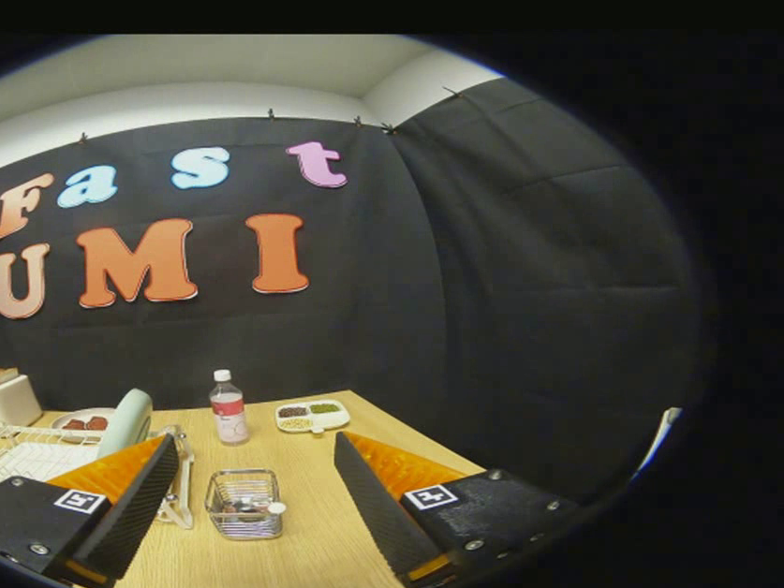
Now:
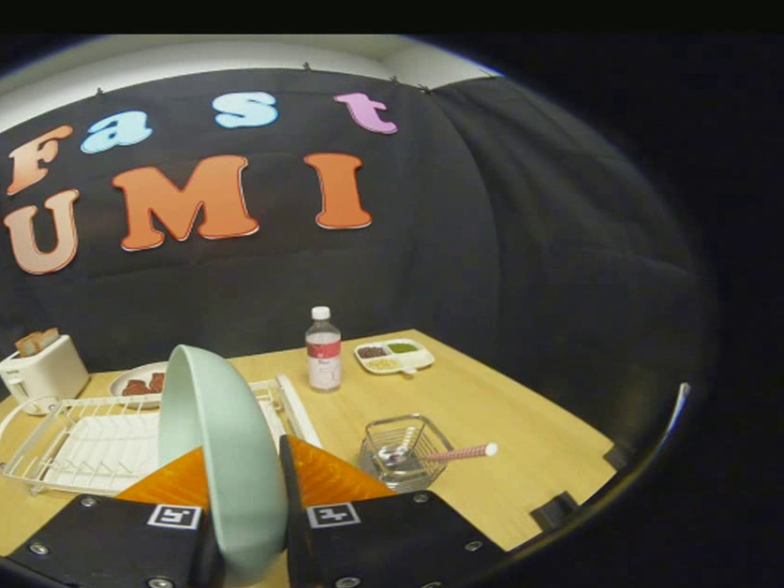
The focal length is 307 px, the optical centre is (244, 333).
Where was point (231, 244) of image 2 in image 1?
[173, 307]
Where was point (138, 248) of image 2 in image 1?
[92, 305]
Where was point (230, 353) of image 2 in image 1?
[167, 406]
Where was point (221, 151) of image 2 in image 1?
[171, 214]
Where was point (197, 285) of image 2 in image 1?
[140, 341]
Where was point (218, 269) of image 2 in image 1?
[160, 328]
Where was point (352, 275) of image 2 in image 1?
[286, 337]
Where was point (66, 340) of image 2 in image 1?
[23, 379]
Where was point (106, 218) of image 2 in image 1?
[69, 274]
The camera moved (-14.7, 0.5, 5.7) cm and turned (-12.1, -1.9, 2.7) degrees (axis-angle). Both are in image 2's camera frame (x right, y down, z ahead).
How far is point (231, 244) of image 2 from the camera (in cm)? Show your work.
In image 1: (173, 307)
Lens distortion: too large to triangulate
Depth by eye ≈ 74.6 cm
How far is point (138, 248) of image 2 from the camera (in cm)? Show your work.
In image 1: (92, 305)
Lens distortion: too large to triangulate
Depth by eye ≈ 74.5 cm
